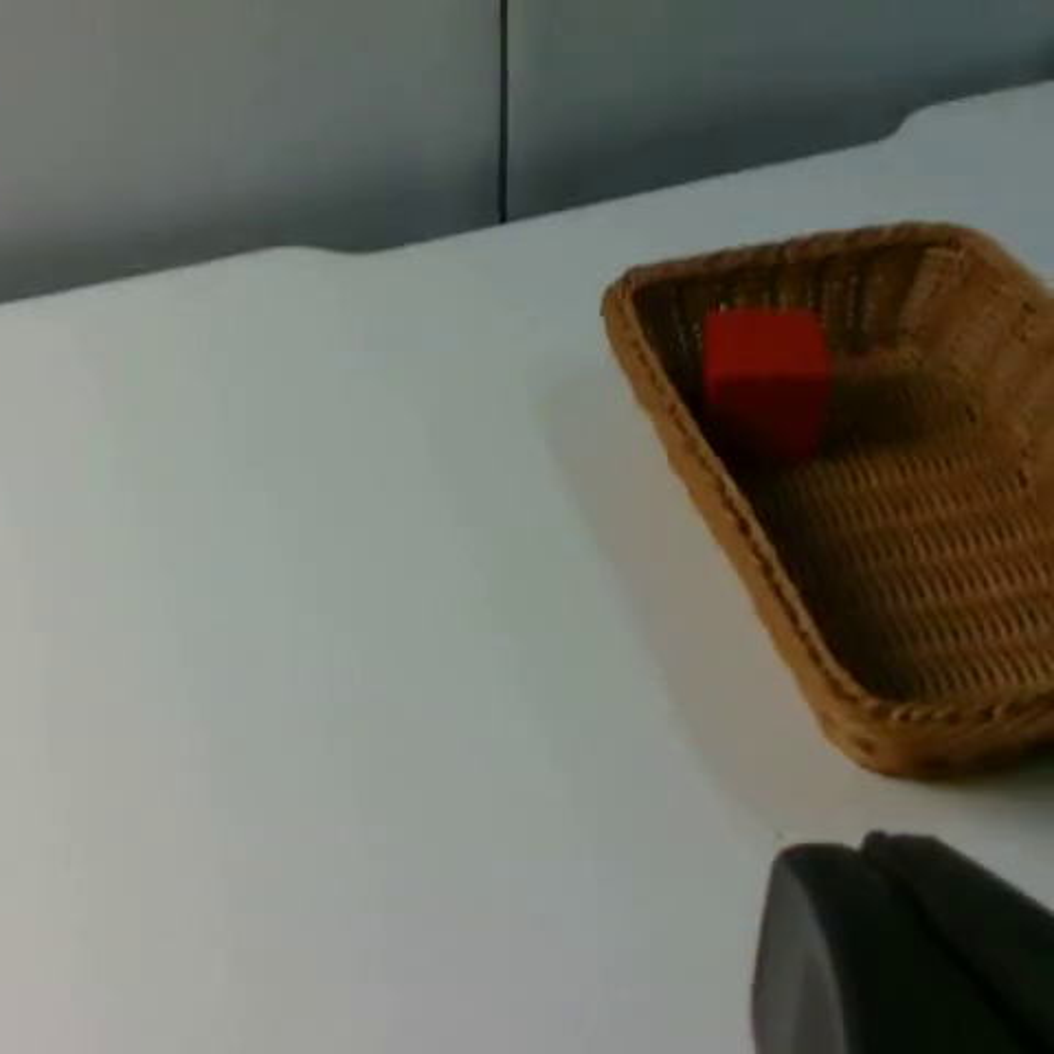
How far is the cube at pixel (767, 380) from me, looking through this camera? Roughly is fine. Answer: 59 cm
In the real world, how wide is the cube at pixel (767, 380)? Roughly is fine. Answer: 5 cm
